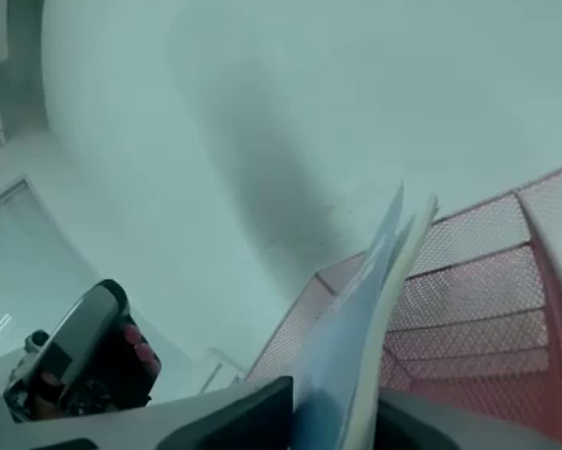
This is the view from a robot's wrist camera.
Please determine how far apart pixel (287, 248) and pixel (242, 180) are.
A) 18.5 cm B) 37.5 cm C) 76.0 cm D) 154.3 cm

A) 18.5 cm

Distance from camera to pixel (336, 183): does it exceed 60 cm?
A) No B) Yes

A) No

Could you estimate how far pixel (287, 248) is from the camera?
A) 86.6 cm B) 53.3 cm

B) 53.3 cm

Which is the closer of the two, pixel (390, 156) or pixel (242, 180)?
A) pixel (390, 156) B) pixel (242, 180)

A) pixel (390, 156)

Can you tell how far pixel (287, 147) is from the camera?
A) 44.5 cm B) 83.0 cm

A) 44.5 cm

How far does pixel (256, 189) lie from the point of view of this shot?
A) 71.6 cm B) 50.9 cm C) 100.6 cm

B) 50.9 cm

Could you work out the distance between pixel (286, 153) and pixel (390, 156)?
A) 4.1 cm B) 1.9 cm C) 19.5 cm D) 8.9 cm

C) 19.5 cm

